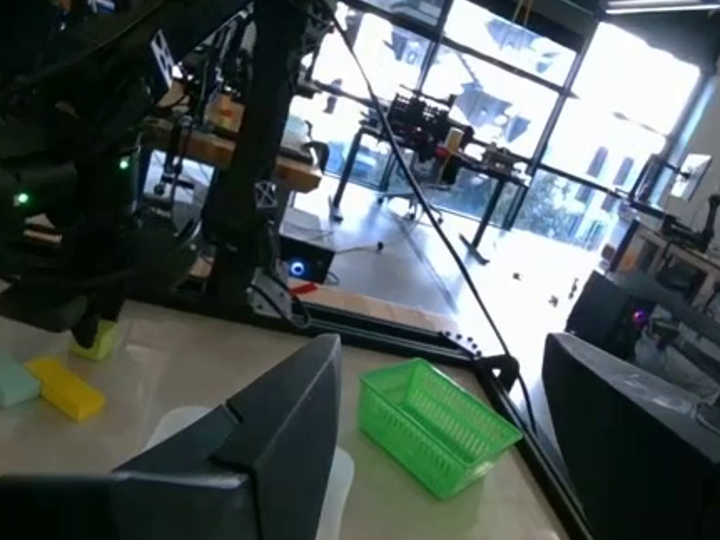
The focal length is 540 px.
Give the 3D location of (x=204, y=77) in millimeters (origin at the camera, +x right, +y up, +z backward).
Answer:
(-468, 583, -1688)

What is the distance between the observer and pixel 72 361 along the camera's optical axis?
532 mm

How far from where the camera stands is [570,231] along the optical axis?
464.2cm

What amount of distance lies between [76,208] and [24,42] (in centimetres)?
145.9

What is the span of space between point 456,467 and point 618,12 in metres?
4.83

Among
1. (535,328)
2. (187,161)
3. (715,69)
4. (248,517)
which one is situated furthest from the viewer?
(715,69)

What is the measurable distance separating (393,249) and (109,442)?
3.53 m

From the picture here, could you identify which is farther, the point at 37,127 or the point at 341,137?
the point at 341,137

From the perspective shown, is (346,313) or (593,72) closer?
(346,313)

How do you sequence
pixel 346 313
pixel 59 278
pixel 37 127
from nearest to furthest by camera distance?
pixel 37 127 < pixel 59 278 < pixel 346 313

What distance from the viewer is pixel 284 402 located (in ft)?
0.25

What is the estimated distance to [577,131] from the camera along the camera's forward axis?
14.838 feet

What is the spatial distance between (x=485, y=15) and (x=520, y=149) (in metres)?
1.12

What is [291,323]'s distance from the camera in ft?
2.32

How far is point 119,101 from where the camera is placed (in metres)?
0.41

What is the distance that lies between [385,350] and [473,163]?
3.91 meters

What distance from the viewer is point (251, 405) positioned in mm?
76

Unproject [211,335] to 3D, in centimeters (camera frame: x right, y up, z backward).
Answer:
(-17.2, -7.6, -65.3)

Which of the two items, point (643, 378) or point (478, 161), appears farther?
point (478, 161)

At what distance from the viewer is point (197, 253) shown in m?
0.51

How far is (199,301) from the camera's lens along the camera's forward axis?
0.69 metres

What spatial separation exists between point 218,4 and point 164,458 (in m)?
0.49

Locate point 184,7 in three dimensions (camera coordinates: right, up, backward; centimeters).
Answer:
(-14.1, 21.3, -45.1)
